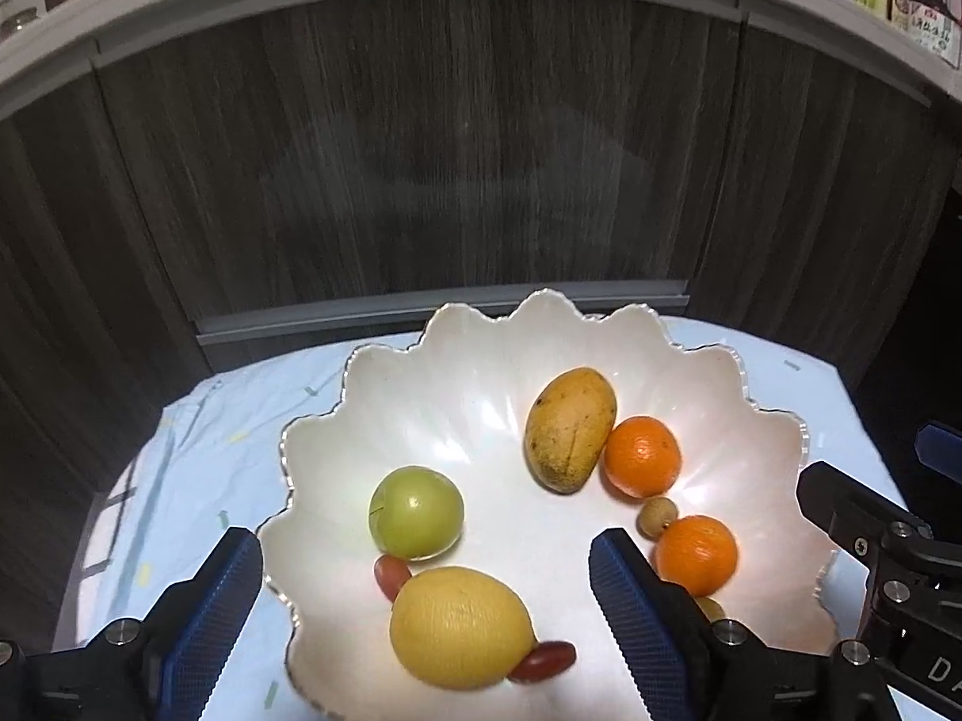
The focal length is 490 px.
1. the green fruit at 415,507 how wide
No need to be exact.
about 0.05 metres
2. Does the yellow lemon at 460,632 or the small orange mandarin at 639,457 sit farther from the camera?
the small orange mandarin
